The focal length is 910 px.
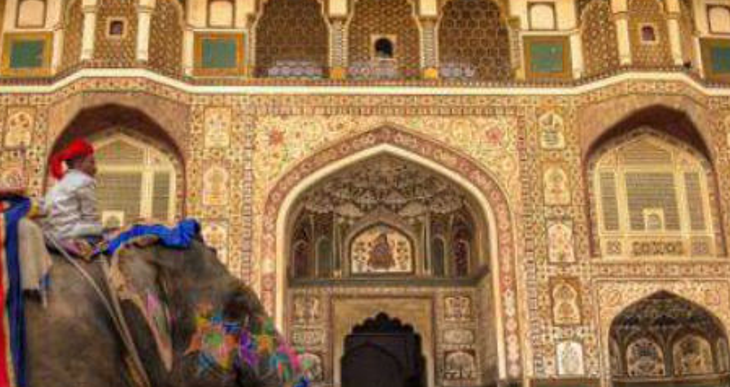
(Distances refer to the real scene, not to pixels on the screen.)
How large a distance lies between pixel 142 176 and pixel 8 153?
182 centimetres

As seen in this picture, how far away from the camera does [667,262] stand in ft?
42.2

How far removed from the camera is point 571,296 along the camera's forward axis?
12670mm

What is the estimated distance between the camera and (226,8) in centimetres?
1402

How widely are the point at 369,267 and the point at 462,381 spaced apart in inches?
92.5

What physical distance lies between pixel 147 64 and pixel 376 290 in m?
5.02

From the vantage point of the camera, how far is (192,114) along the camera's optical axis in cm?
1313

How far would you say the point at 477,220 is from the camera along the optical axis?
45.0ft

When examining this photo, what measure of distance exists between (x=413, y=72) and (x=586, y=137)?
2.83 m

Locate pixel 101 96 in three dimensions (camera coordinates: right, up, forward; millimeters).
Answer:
(-3650, 1340, 12670)

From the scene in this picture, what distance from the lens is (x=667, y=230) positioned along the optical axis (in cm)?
1310

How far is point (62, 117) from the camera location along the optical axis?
1269 centimetres

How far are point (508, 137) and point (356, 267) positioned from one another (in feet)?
11.0

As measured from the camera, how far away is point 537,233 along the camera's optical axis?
12969mm

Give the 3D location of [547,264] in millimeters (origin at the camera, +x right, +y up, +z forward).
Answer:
(2564, -996, 12816)

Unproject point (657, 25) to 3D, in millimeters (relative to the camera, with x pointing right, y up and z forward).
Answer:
(4384, 2519, 13660)

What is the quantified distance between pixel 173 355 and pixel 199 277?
1.18 ft

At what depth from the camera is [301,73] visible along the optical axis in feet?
46.7
